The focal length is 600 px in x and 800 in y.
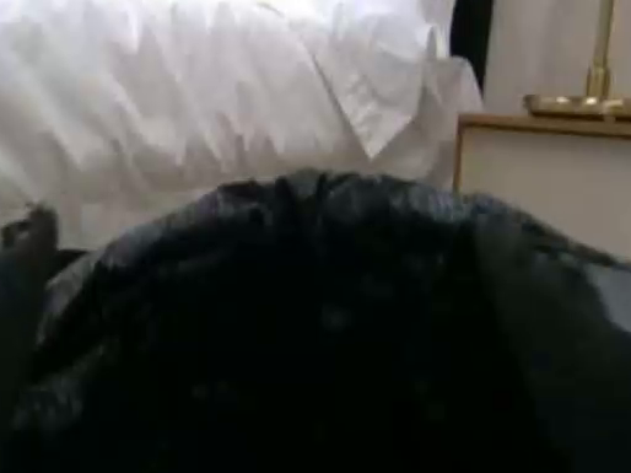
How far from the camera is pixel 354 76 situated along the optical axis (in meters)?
0.93

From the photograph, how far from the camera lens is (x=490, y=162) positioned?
1.12 metres

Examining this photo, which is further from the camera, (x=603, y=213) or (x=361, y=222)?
(x=603, y=213)

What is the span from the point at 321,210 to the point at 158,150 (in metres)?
0.49

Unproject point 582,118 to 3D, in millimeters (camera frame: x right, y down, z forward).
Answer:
(429, -145, 1063)

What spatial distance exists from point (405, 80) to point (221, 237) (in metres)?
0.75

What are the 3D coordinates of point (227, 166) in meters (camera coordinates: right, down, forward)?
(-0.116, -0.069, 0.776)

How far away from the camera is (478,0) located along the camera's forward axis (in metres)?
1.44

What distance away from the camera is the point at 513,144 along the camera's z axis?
1.09m

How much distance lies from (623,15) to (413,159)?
600 millimetres

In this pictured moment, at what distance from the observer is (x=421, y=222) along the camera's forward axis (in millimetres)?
222

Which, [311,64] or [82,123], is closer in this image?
[82,123]

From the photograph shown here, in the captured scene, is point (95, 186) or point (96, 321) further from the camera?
point (95, 186)

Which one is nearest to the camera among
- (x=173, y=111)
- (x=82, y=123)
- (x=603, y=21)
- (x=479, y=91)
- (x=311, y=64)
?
(x=82, y=123)

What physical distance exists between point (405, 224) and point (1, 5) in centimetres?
49.4

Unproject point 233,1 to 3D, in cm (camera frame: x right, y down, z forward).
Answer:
(-11.6, -24.6, 83.3)

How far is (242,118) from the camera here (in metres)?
0.79

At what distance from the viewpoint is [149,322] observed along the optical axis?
22.2 centimetres

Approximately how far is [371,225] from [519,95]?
4.277ft

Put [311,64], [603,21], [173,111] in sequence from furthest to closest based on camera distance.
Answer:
[603,21] → [311,64] → [173,111]

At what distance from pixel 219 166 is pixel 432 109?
15.82 inches

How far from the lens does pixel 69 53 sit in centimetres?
59.3

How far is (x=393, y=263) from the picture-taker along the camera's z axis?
0.752 feet
